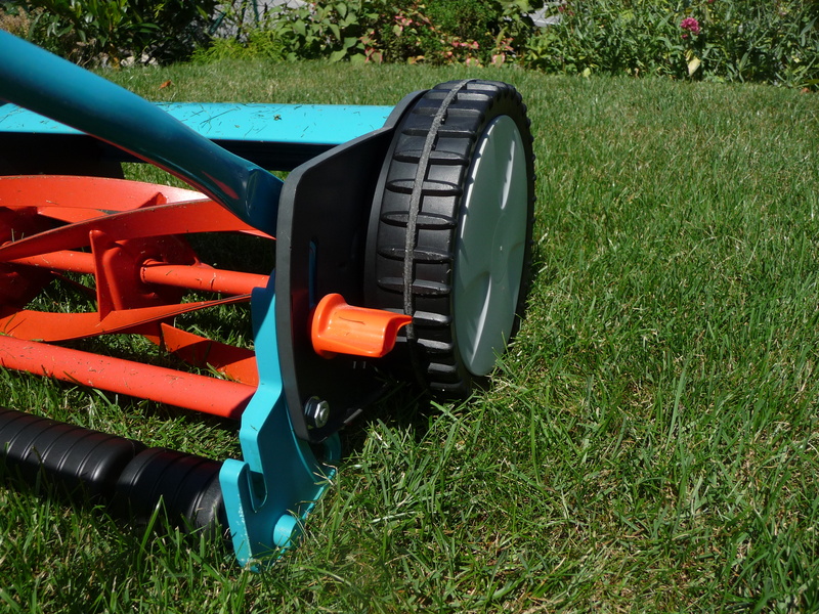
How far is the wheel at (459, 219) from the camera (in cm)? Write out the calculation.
Endpoints: (477, 79), (433, 392)
Real span ≈ 21.4 cm
Span in pixels = √((477 - 433)² + (392 - 79)²) = 316 px
Focal length ≈ 660 px
Distance = focal length · real span / span in pixels = 660 · 21.4 / 316 = 44.7 cm
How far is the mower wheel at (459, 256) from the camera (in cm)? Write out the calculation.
Endpoints: (478, 79), (433, 392)
Real span ≈ 21.4 cm
Span in pixels = √((478 - 433)² + (392 - 79)²) = 316 px
Distance = focal length · real span / span in pixels = 660 · 21.4 / 316 = 44.7 cm
